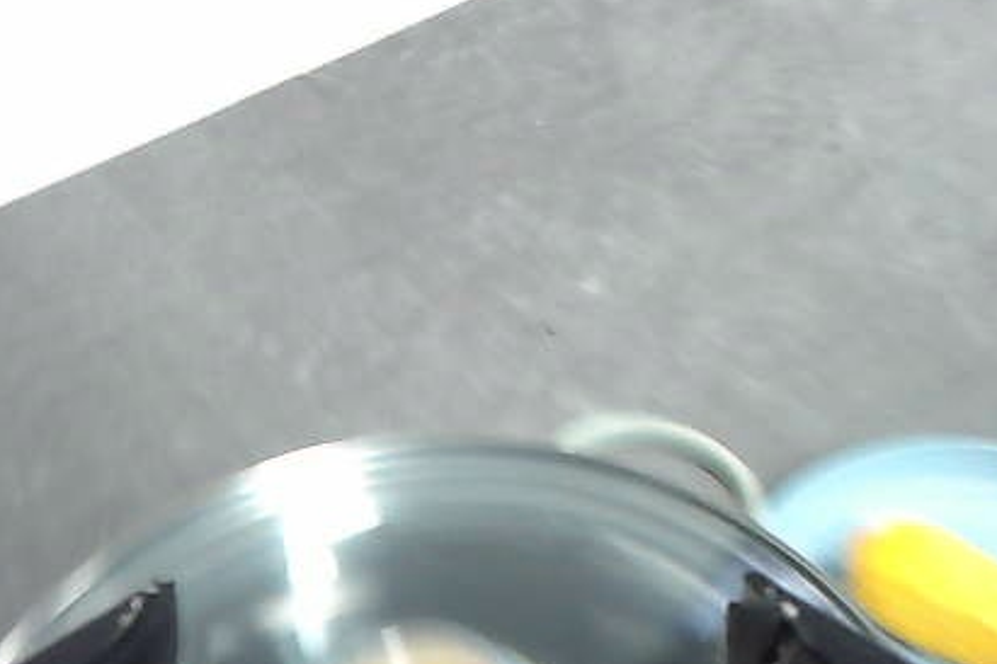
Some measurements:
- To approach the corn from its side facing away from the gripper, should you come in from the right or left, in the camera's view?
- Right
- Which way would a fan aimed from the corn at the lid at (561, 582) push the air, left or right as seen by the camera?
- Left
